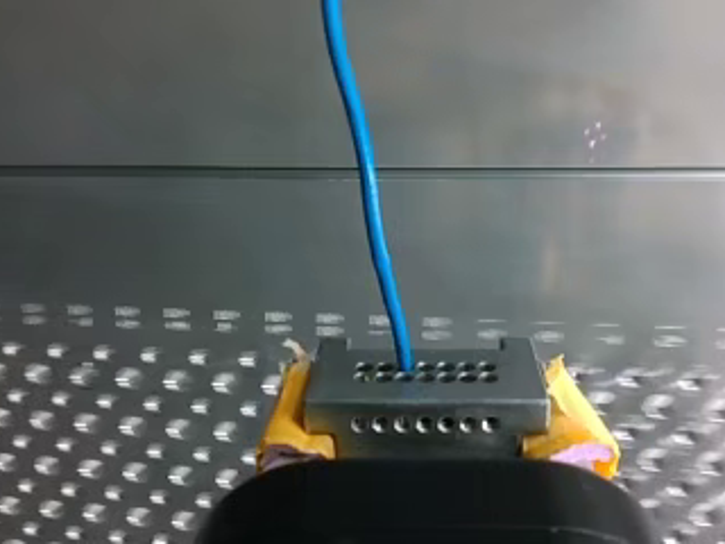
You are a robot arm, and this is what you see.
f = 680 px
Would you say point (465, 125) sits under 100 mm away from the camera?
No
Where along the depth axis is point (53, 388), counting from the camera? Reply in plain English.
Judging by eye, point (53, 388) is 283 mm from the camera.
In this photo, does point (82, 189) lie less than 340 mm from the point the shot was taken from?
Yes
Depth difference? point (35, 275) vs. point (467, 214). Reply in plain English.
The distance from the camera to point (35, 275) minus the distance to point (467, 214) comes out to 42 mm.
Can you tell how far point (377, 96) is from the camera? Reply in plain English.
The depth at point (377, 96) is 233 mm.
i need the depth for point (603, 363)
Reply in plain English.
Point (603, 363) lies at roughly 232 mm from the camera.
